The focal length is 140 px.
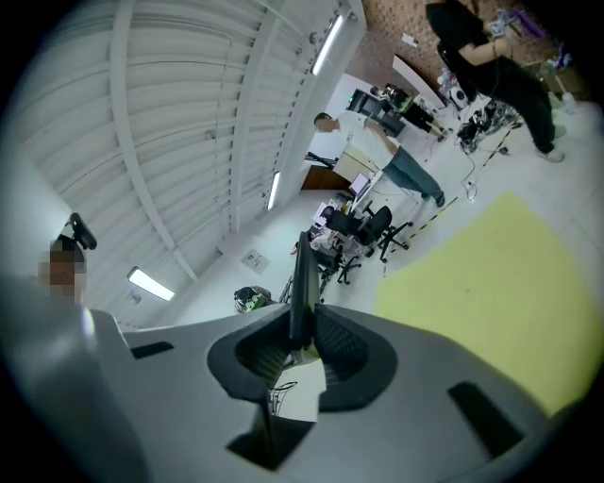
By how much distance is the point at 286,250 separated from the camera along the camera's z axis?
167.59 inches

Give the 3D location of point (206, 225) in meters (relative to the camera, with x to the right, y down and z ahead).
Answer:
(-2.055, -0.286, 2.686)

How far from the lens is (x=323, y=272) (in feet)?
9.515

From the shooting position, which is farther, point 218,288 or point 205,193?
point 218,288

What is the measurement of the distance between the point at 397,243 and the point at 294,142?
3745mm

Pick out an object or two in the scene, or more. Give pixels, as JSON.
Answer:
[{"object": "calculator", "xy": [302, 274]}]

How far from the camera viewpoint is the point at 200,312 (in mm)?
2660

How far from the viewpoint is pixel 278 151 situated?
349.4cm

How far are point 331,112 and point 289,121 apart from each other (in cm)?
549.6

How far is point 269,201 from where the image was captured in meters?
3.995

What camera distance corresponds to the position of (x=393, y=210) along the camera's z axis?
2.629 metres

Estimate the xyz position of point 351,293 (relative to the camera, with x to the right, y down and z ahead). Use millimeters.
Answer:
(884, 991, 2416)

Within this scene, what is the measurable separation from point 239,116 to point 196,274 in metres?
3.529

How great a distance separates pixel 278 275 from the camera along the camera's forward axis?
374.8 centimetres

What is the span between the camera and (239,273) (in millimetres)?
3451

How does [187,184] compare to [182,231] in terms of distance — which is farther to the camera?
[182,231]

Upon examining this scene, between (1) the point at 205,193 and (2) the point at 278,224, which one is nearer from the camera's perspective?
(1) the point at 205,193

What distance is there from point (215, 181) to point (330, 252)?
2551 mm
